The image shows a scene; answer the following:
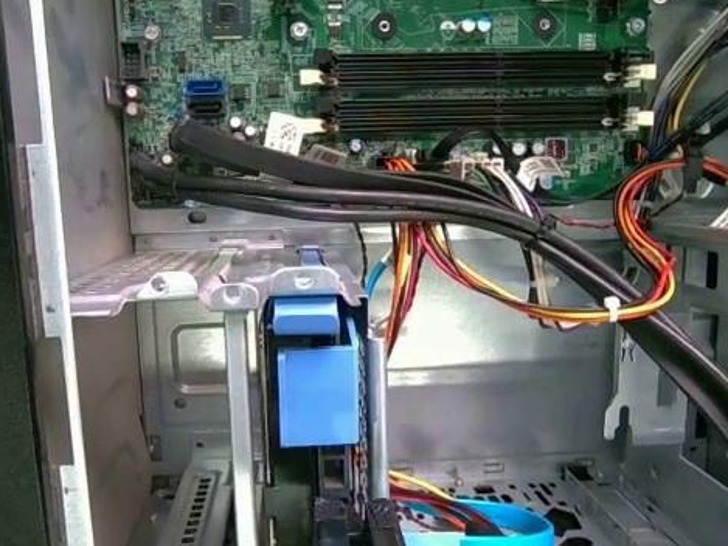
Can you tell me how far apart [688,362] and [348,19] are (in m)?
0.199

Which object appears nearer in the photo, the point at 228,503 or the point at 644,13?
the point at 228,503

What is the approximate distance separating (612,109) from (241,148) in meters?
0.178

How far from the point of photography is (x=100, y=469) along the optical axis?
0.723 ft

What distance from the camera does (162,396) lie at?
308 millimetres

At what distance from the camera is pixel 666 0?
0.304m

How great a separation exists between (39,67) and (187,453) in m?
0.231

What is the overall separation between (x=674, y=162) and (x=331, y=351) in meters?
0.194

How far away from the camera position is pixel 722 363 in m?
0.324

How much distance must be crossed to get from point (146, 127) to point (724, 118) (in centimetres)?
28.1

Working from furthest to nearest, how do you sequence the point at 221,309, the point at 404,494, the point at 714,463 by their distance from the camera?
the point at 714,463
the point at 404,494
the point at 221,309

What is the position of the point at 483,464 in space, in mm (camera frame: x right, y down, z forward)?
(65, 104, 338)

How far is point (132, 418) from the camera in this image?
27.7 centimetres

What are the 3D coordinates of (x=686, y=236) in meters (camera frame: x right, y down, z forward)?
(0.138, -0.016, 0.272)

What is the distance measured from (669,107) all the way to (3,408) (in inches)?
11.69

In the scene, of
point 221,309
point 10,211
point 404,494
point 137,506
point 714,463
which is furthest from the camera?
point 714,463

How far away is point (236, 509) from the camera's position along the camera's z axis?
163 millimetres

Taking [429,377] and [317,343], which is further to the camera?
[429,377]

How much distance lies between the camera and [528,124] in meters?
0.292

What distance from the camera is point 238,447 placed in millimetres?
161

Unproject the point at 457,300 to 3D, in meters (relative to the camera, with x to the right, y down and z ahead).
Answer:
(0.048, 0.014, 0.325)

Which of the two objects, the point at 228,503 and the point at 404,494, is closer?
the point at 404,494

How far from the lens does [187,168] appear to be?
0.278 metres
